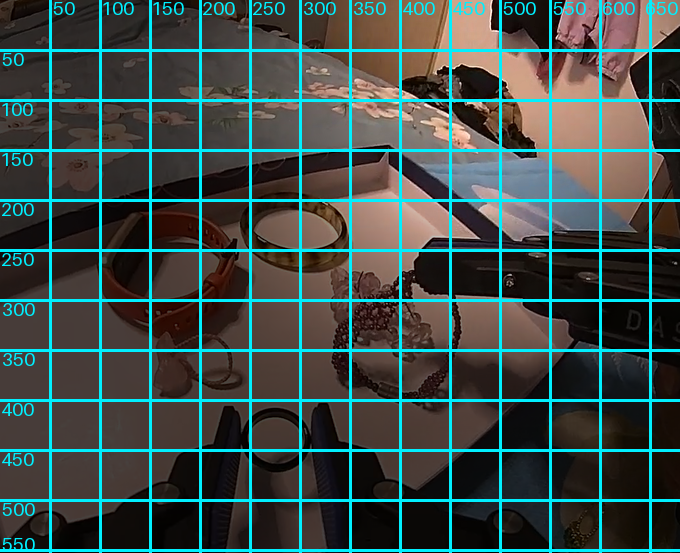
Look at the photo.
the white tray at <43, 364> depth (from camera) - 0.13 m
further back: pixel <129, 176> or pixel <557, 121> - Pixel <557, 121>
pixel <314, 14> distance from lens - 2.17 m
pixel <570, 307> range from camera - 0.10 m
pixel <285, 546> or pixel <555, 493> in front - Pixel <285, 546>
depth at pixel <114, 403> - 0.13 m
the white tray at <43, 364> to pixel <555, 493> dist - 0.24 m
